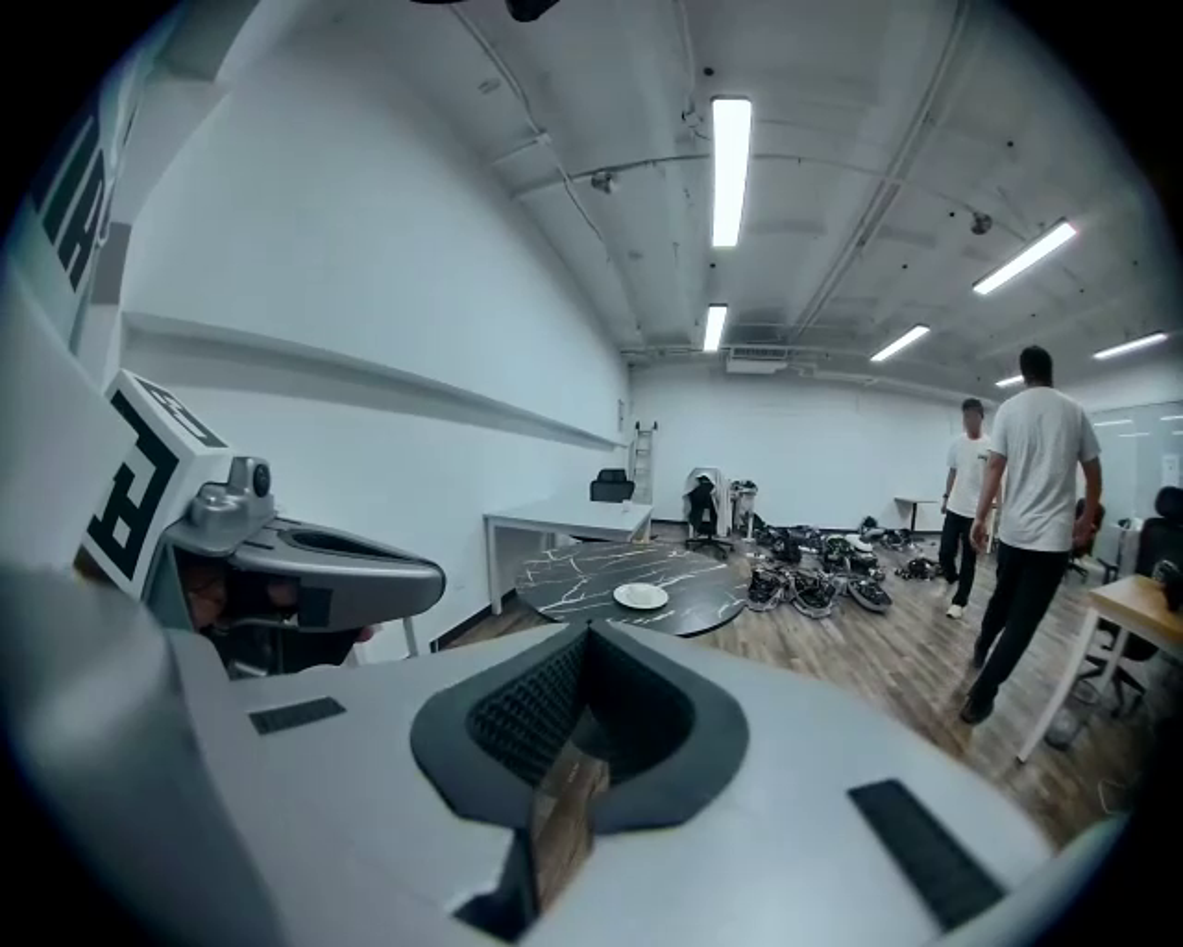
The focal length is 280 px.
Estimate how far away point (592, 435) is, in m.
3.38
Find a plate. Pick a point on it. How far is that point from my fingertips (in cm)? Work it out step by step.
Where the fingertips would meet: pixel (576, 608), depth ≈ 10.7 cm
Plate: pixel (642, 596), depth ≈ 74.4 cm
Ahead = object depth - fingertip depth = 74.4 - 10.7 = 63.7 cm
Right of the fingertips ≈ 14.3 cm
Down from the fingertips ≈ 28.2 cm
Straight-line distance = √(ahead² + right² + down²) = √(63.7² + 14.3² + 28.2²) = 71.1 cm
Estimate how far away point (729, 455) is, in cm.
461.6
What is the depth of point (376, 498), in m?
1.05
